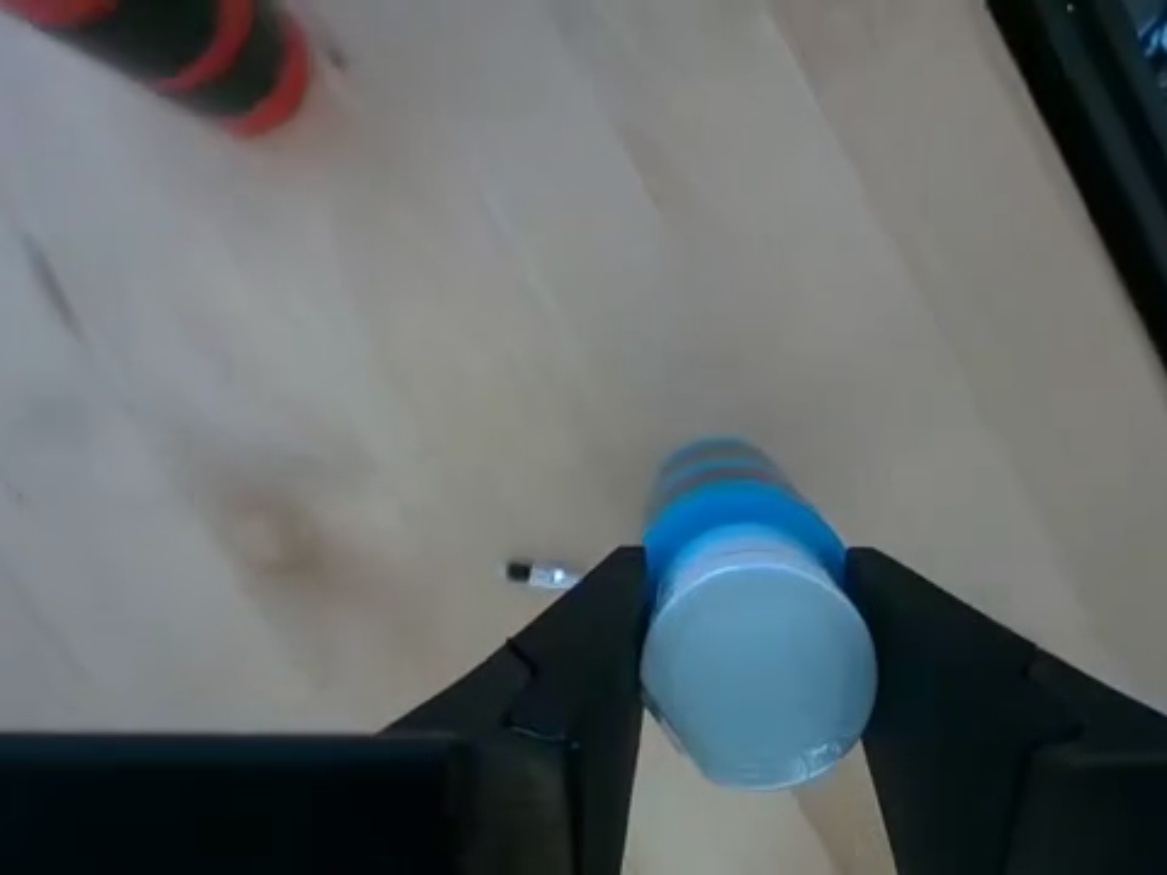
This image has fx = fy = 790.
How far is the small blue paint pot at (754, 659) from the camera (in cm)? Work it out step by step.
Physical span ≈ 2.3 cm
Edges: (655, 613), (857, 613)
Span in pixels = 857 - 655 = 202 px
Depth = focal length * physical span / span in pixels = 790 * 2.3 / 202 = 9.0 cm
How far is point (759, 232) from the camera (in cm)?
19.7
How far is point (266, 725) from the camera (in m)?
0.204
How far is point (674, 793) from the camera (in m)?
0.212
